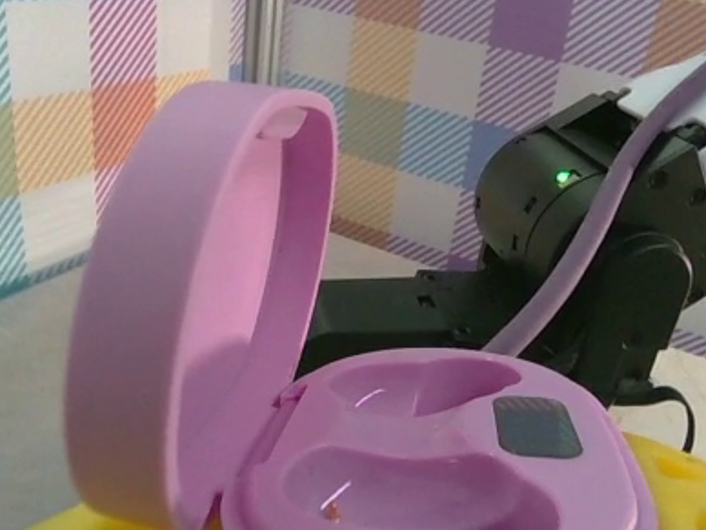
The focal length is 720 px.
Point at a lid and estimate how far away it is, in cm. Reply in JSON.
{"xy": [177, 259], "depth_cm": 5.1}
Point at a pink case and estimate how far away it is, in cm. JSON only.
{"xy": [415, 496], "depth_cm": 6.7}
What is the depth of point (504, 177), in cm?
26.4
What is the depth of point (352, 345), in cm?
22.5
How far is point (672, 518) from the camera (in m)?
0.066
